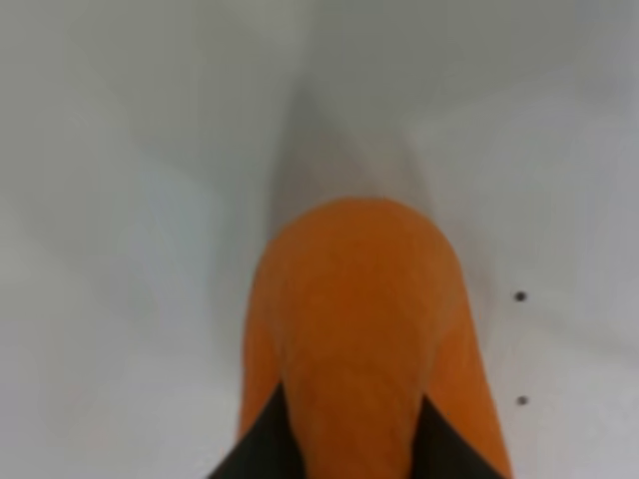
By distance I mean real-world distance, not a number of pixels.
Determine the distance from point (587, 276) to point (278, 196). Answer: 3.1 inches.
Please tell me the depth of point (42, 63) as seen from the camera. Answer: 5.9 inches.
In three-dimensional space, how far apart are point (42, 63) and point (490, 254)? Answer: 4.7 inches.
